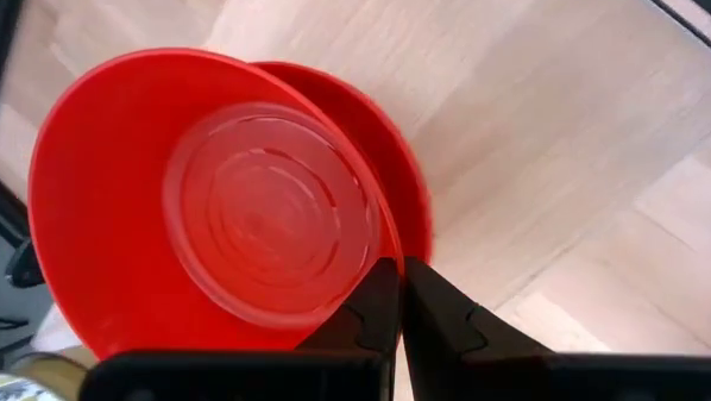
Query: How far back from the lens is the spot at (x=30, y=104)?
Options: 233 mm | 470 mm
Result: 470 mm
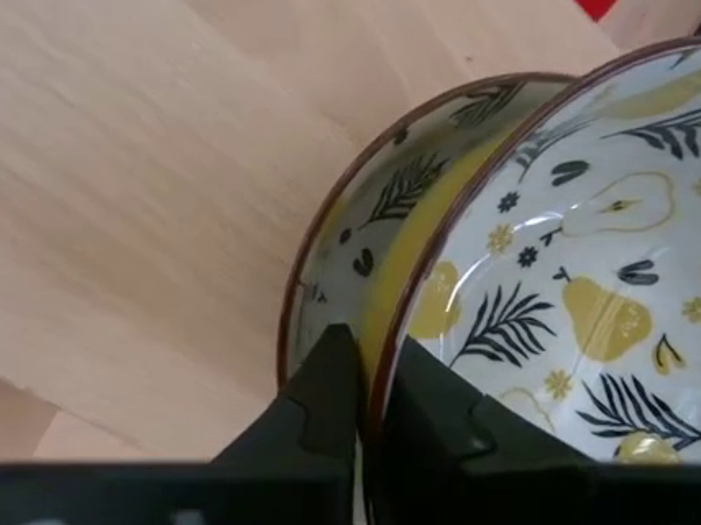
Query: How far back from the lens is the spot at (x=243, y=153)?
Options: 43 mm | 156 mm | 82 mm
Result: 156 mm
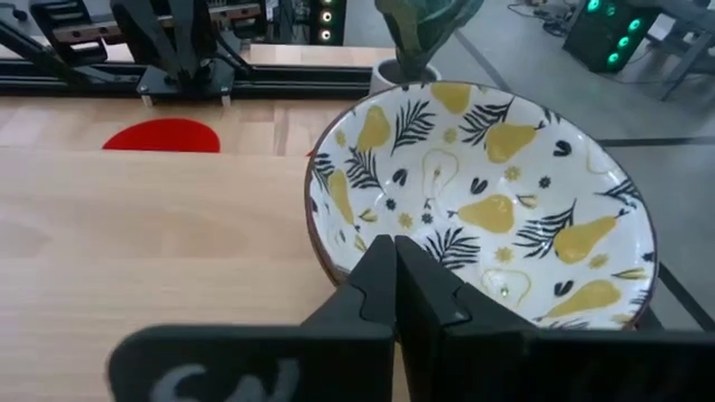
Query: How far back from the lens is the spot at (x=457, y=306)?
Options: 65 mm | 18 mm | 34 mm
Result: 65 mm
